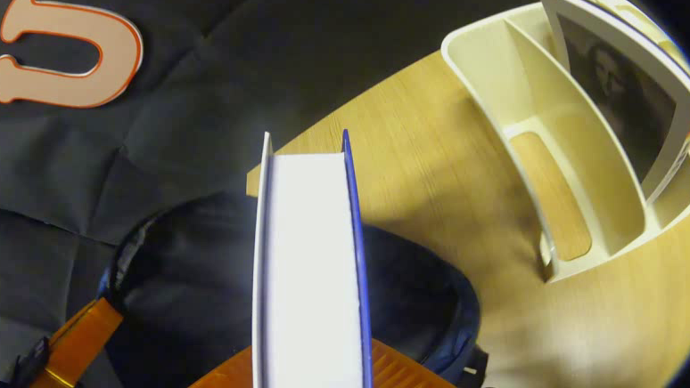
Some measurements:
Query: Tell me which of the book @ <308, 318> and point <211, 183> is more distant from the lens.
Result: point <211, 183>
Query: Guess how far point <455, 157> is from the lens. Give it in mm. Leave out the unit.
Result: 395
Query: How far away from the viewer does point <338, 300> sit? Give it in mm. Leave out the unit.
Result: 98
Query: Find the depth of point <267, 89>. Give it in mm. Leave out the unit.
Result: 454
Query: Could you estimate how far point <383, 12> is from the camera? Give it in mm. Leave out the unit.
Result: 357
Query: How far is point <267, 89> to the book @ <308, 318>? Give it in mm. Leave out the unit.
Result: 459
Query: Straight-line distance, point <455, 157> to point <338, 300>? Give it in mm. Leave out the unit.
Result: 355
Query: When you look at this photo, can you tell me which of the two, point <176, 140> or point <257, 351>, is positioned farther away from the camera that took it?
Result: point <176, 140>
